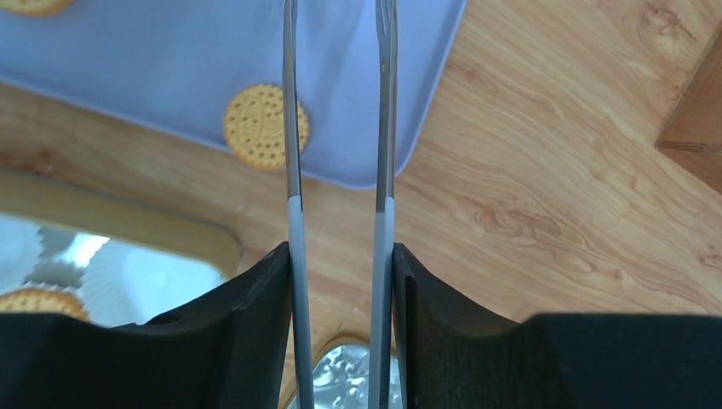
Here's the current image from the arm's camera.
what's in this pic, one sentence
A gripper with two long metal fingers is held over a wood-grain surface, with round cookies on a blue tray and in a tan-rimmed container.

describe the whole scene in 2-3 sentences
A dark two-fingered gripper reaches up over a light wood-grain surface toward a blue tray with round, golden cookies on it. At the lower left is a tan-rimmed container with a shiny inside and another cookie in it, and a shiny round object is partly visible between the fingers at the bottom. Part of a brown wooden object shows at the right edge.

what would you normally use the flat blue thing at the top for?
Holding or carrying items, like a tray

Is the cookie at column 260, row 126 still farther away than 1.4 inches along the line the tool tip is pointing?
yes

